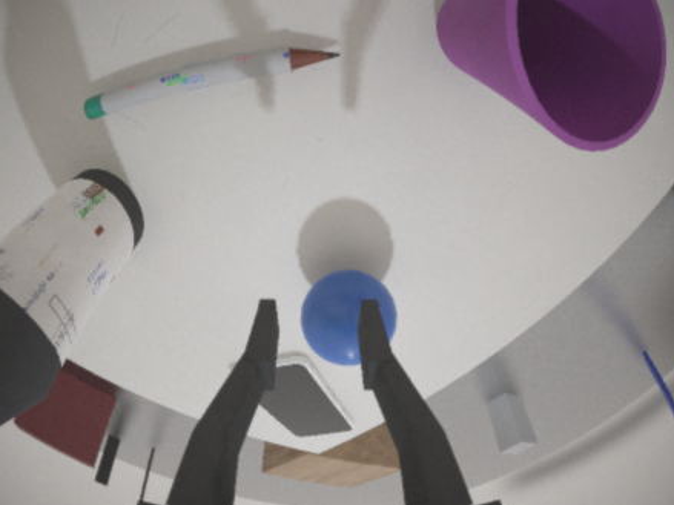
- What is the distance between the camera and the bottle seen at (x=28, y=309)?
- 0.083 m
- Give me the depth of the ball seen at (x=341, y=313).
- 0.160 m
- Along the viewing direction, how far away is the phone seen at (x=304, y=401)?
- 0.286 m
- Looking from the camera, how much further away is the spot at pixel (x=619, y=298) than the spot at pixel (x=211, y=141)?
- 1.099 m
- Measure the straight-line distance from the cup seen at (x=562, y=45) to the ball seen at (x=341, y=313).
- 0.163 m
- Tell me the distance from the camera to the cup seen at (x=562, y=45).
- 0.092 m
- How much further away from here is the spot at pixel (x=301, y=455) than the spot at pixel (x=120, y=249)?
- 1.044 m
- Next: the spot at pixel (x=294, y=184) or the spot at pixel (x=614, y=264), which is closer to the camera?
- the spot at pixel (x=294, y=184)
